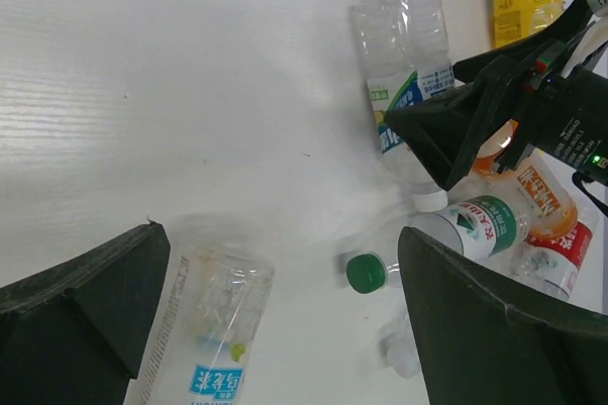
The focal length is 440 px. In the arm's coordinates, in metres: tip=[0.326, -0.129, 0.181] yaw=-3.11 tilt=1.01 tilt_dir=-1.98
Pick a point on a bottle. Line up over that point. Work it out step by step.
Bottle: pixel (397, 18)
Going straight down, the gripper lands at: (144, 204)
Gap right in the image ≈ 0.232 m
Gap up in the image ≈ 0.171 m
Image right, in the arm's axes = (cos(yaw), sin(yaw)) = (cos(-3.11), sin(-3.11)) = (-1.000, -0.032)
Image up, in the arm's axes = (-sin(yaw), cos(yaw)) = (0.032, -1.000)
Move = gap right · image right + gap up · image up = 0.232 · (-1.000, -0.032) + 0.171 · (0.032, -1.000) = (-0.227, -0.178) m
New position = tip + move = (0.326, -0.129) + (-0.227, -0.178) = (0.099, -0.307) m
Distance to move = √((-0.227)² + (-0.178)²) = 0.288 m
Already lined up (within 0.02 m)? 0.288 ≥ 0.02, so no
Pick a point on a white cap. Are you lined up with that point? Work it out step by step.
White cap: pixel (429, 201)
Going straight down, the gripper lands at: (144, 204)
Gap right in the image ≈ 0.280 m
Gap up in the image ≈ -0.005 m
Image right, in the arm's axes = (cos(yaw), sin(yaw)) = (cos(-3.11), sin(-3.11)) = (-1.000, -0.032)
Image up, in the arm's axes = (-sin(yaw), cos(yaw)) = (0.032, -1.000)
Move = gap right · image right + gap up · image up = 0.280 · (-1.000, -0.032) + (-0.005) · (0.032, -1.000) = (-0.280, -0.004) m
New position = tip + move = (0.326, -0.129) + (-0.280, -0.004) = (0.046, -0.133) m
Distance to move = √((-0.280)² + (-0.004)²) = 0.280 m
Lined up (within 0.02 m)? 0.280 ≥ 0.02, so no
